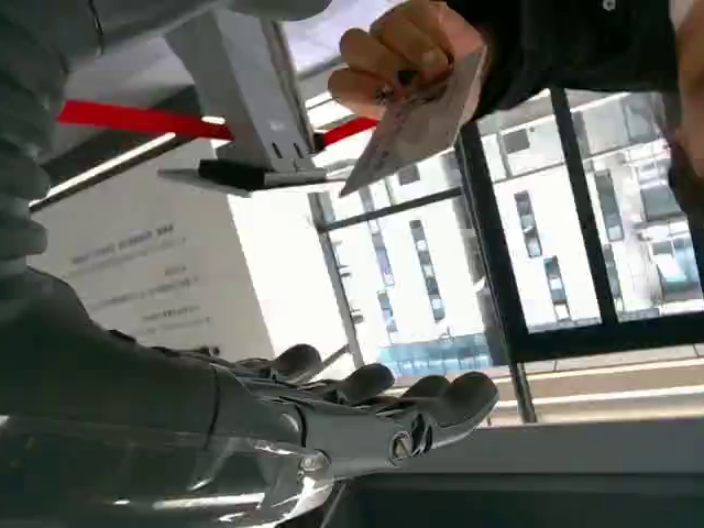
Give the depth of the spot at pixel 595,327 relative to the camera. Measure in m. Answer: 3.354
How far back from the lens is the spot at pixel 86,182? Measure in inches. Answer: 155.2
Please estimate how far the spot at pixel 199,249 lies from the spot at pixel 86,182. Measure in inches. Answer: 49.3
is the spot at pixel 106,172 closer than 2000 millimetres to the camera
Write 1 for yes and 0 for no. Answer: 0
